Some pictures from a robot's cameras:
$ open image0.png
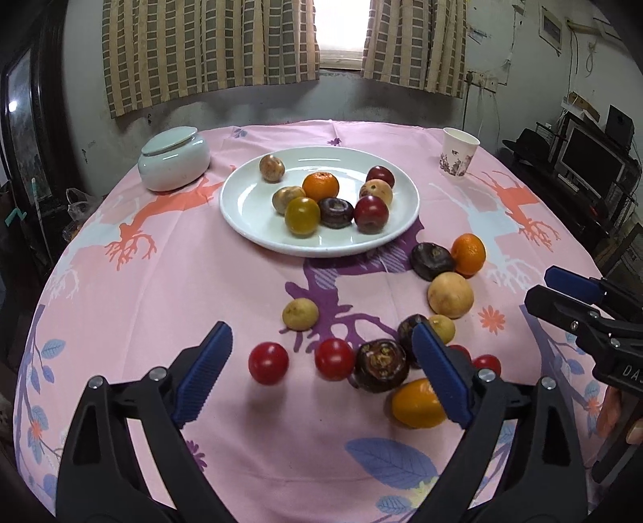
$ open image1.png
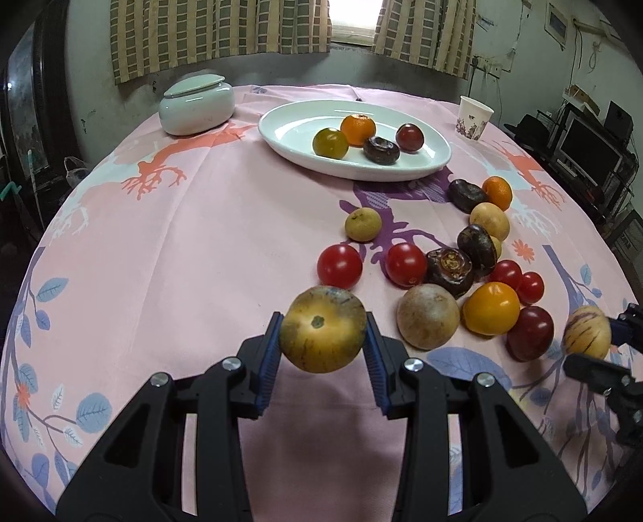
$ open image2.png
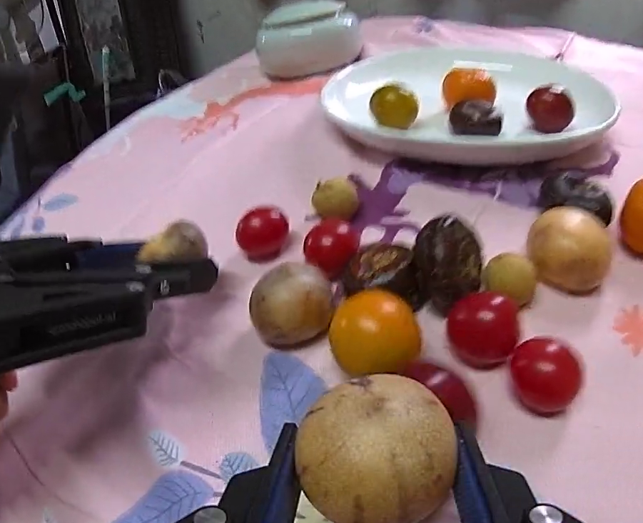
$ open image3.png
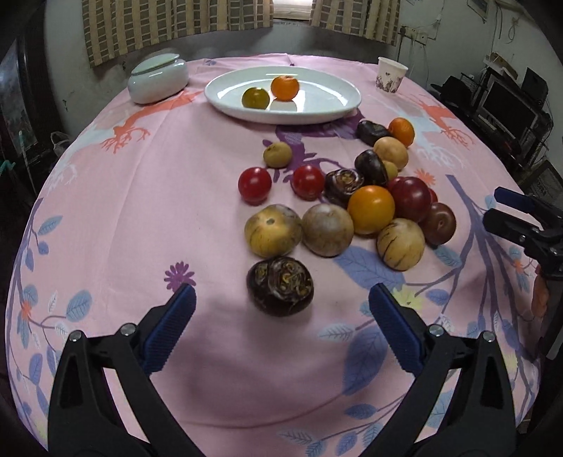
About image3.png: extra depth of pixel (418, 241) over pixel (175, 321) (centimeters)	5.8
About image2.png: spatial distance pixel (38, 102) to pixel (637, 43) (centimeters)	208.1
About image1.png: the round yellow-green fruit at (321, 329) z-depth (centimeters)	9.6
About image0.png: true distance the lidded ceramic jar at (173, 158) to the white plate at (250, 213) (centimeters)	18.1
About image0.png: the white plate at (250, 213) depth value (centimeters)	29.7
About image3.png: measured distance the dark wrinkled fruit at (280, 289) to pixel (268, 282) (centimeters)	0.9
